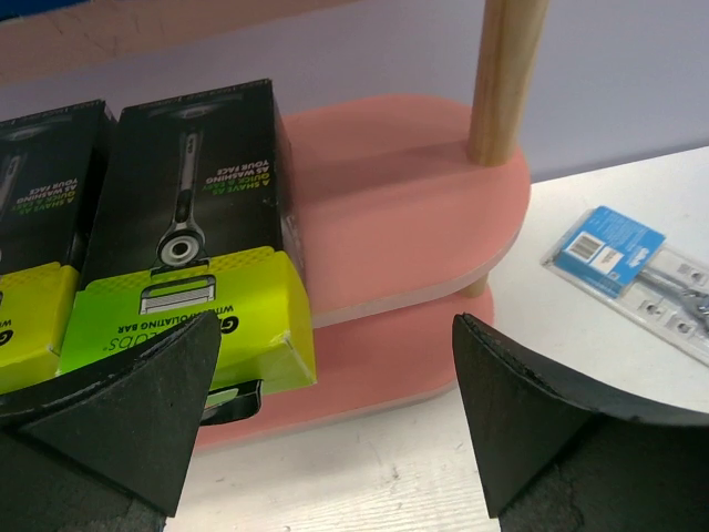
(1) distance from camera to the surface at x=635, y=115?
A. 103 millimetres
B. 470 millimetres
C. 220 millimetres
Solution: B
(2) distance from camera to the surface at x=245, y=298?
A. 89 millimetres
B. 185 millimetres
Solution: B
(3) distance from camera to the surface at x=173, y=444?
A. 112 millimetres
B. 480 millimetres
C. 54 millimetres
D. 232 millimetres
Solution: A
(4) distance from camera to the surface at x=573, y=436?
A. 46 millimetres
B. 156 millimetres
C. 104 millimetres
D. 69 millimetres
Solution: D
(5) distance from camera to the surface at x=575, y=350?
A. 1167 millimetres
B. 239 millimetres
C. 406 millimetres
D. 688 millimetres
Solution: C
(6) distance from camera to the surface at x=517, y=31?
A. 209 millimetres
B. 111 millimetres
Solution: A
